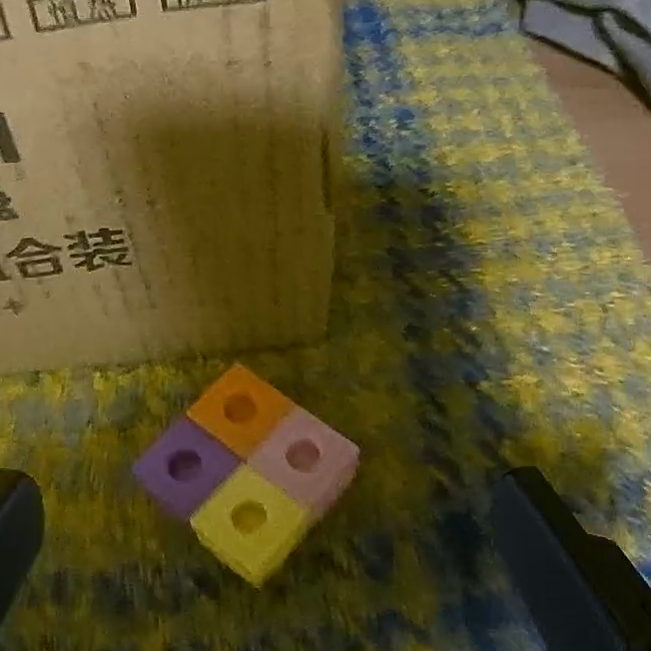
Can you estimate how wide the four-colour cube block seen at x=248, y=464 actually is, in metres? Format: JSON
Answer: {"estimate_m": 0.041}
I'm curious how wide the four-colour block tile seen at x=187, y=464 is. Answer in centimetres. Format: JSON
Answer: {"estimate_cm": 2.0}
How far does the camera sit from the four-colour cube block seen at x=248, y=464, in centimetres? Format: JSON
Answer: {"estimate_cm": 14.2}
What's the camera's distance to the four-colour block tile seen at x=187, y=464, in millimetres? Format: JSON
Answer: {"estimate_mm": 145}
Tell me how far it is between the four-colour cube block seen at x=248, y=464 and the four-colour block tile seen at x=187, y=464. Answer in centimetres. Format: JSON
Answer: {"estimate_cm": 1.5}
